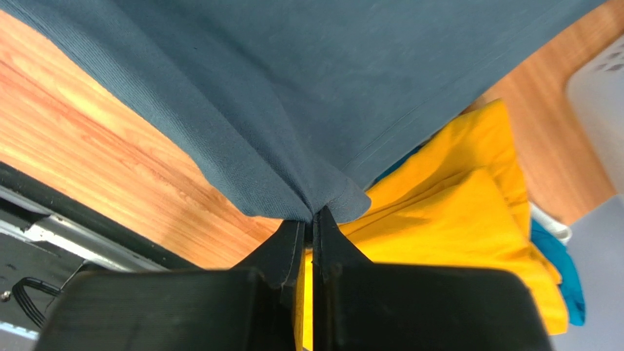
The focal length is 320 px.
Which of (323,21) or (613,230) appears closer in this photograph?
(323,21)

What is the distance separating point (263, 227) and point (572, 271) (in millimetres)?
291

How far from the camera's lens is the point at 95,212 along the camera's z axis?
0.839 feet

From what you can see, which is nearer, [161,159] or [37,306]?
[161,159]

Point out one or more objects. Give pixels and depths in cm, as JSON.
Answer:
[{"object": "mustard-yellow t-shirt", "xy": [454, 219], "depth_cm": 20.4}, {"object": "slate-blue t-shirt", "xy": [307, 80], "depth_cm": 21.9}]

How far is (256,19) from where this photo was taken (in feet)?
0.650

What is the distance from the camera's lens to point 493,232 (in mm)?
205

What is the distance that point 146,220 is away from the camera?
26.3 centimetres

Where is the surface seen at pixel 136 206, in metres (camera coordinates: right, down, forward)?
(-0.140, 0.026, 0.256)

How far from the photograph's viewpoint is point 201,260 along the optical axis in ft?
0.953

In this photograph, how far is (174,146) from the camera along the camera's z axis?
0.771 feet

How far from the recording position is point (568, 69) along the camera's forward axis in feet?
0.800

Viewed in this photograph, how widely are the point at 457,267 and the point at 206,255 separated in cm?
28.4

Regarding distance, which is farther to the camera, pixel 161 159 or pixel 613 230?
pixel 613 230

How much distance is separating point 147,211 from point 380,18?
9.08 inches

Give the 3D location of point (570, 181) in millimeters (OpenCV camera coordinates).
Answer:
(252, 6, 299)

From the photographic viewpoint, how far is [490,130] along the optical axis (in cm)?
21.4

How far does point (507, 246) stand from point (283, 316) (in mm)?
208
